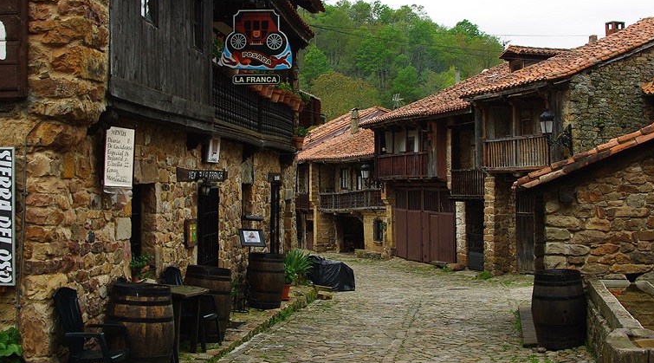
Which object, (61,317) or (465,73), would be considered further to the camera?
(465,73)

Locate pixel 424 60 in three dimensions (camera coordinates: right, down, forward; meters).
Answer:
(8.13, -10.16, 64.83)

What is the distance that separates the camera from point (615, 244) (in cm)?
1022

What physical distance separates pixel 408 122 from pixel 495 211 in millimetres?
6217

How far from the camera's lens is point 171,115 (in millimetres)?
9007

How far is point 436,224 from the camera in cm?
2926

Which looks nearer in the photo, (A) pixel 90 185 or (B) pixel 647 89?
(A) pixel 90 185

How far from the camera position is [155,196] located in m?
9.22

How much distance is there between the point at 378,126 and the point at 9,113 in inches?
988

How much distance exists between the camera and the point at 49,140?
21.6ft

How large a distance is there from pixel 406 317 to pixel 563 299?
4.72 metres

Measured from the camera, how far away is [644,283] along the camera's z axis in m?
9.93

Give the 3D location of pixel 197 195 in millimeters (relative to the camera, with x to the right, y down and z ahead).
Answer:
(-1812, 191, 10923)

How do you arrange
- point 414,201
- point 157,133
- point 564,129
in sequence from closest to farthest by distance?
point 157,133 < point 564,129 < point 414,201

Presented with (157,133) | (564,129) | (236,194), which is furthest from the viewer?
(564,129)

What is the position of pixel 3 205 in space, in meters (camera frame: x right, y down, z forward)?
(-2.71, 0.20, 6.58)

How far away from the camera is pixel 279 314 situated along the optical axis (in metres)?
12.3

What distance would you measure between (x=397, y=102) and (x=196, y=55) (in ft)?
137

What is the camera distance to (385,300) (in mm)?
17008

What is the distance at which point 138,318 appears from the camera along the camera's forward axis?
7.10 m

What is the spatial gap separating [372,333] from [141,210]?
4.21 meters

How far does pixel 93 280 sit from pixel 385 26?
62756 millimetres

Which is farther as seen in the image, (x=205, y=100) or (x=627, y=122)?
(x=627, y=122)
